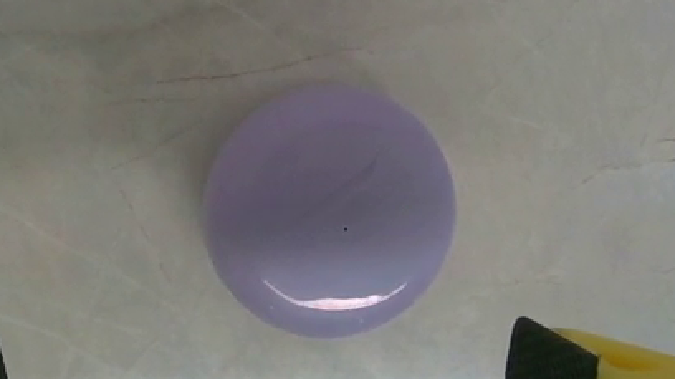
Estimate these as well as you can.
Q: Give me the width of the purple disc, please. Report lengths in cm.
A: I'd estimate 5 centimetres.
